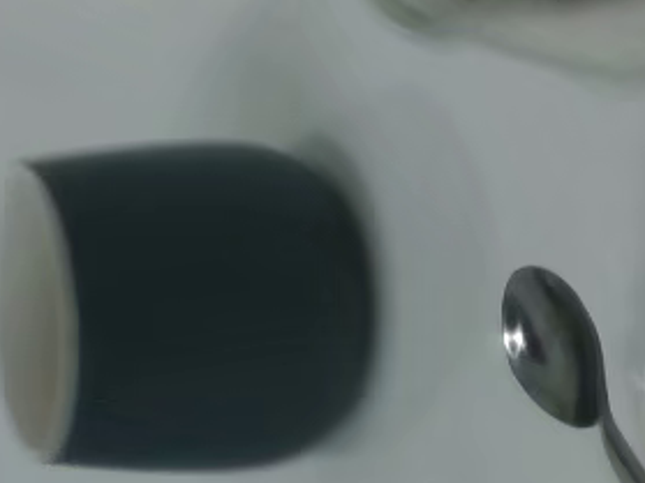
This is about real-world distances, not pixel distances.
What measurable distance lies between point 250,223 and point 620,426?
0.384ft

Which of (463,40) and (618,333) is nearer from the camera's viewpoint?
(618,333)

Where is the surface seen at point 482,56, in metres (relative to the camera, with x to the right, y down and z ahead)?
(0.038, -0.043, 0.340)

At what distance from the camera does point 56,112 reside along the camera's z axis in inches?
24.76

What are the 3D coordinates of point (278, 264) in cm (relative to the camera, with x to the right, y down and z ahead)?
(-1.1, 0.6, 36.9)

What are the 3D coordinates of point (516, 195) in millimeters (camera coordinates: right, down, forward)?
(45, -11, 329)

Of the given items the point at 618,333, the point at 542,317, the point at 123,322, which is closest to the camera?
the point at 542,317

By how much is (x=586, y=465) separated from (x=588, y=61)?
88 millimetres

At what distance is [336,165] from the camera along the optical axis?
402 mm

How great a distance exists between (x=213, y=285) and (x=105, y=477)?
0.262m

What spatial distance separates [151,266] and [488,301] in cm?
8.4

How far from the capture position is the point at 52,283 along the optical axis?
373 mm

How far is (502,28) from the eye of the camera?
332 mm

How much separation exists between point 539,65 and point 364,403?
11.8 cm

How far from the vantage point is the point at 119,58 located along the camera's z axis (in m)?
0.555

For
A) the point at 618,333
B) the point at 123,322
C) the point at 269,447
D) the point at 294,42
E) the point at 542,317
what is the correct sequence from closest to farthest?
the point at 542,317
the point at 618,333
the point at 123,322
the point at 269,447
the point at 294,42

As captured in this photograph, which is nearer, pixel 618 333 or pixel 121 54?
pixel 618 333

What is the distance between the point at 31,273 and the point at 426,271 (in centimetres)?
10.8

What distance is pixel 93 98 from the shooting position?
1.917ft

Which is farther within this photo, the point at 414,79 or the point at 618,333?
the point at 414,79

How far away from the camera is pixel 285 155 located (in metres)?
0.403

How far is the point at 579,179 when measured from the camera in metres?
0.309

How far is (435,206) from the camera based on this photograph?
35.9 cm
